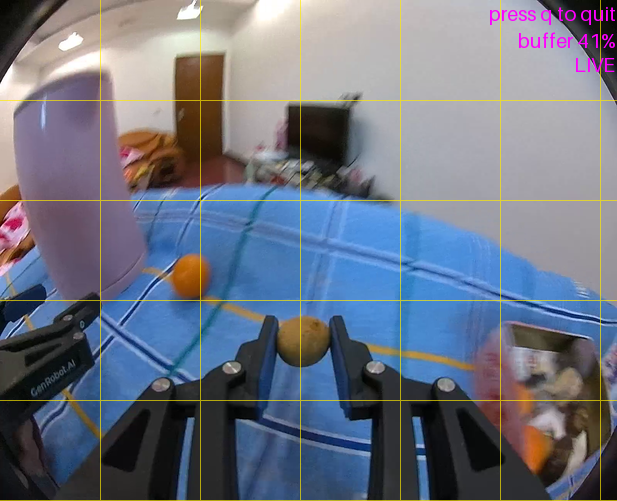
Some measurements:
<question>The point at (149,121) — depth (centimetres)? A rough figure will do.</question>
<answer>282</answer>
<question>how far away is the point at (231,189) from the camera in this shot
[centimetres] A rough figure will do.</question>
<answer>25</answer>
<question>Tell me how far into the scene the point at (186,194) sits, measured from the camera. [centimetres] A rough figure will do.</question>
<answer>26</answer>
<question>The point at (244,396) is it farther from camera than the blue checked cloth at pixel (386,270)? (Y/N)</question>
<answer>N</answer>
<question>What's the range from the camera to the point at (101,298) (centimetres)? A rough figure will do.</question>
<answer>17</answer>
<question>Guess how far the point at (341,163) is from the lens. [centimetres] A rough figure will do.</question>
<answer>151</answer>
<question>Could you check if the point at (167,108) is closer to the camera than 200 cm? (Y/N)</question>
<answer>N</answer>
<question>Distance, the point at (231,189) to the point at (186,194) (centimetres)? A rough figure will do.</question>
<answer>6</answer>
